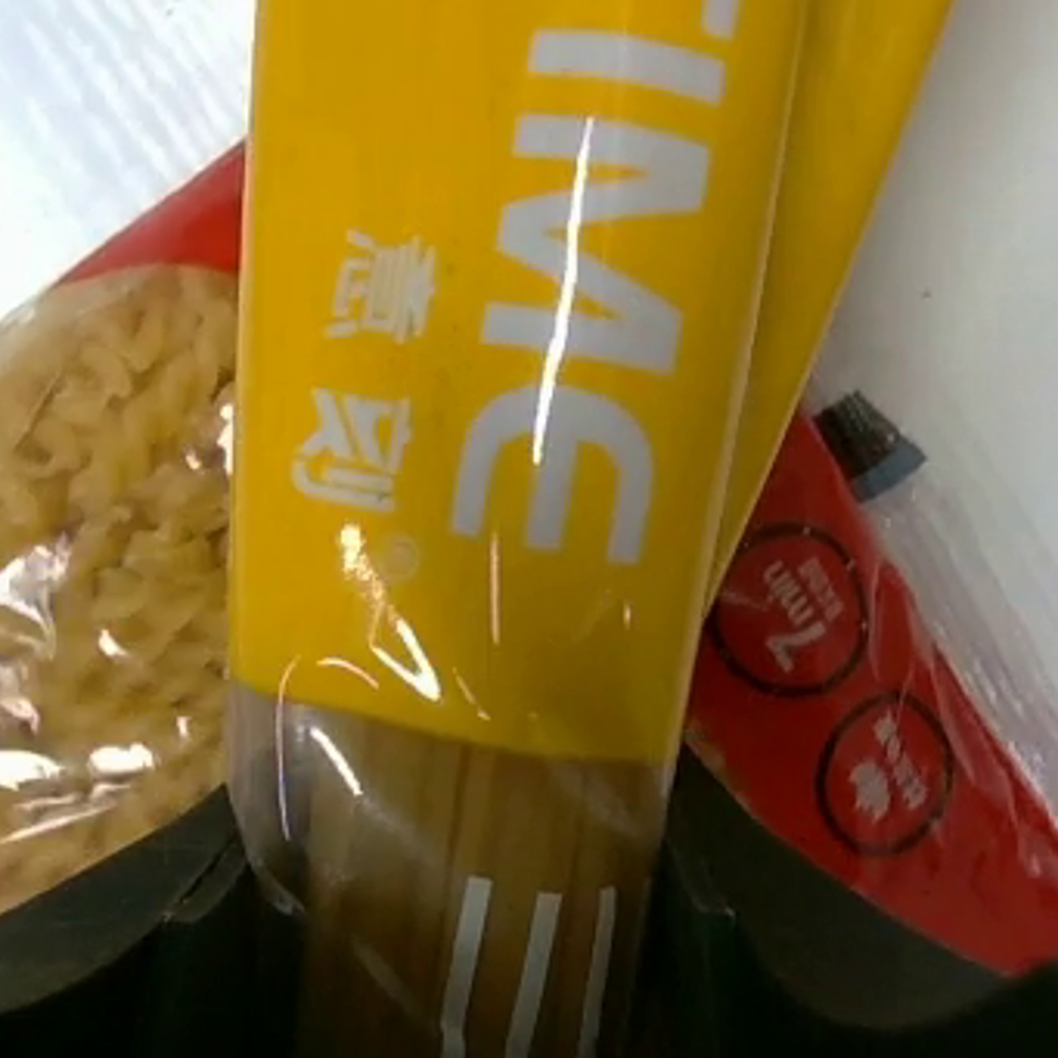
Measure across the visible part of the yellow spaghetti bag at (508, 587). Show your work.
True size ≈ 4.0 cm
Endpoints: (231, 569), (701, 601)
Size in pixels = √((701 − 231)² + (601 − 569)²) = 471 px
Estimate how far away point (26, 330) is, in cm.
15.6
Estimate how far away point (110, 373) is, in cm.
14.8
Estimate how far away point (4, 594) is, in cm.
14.9
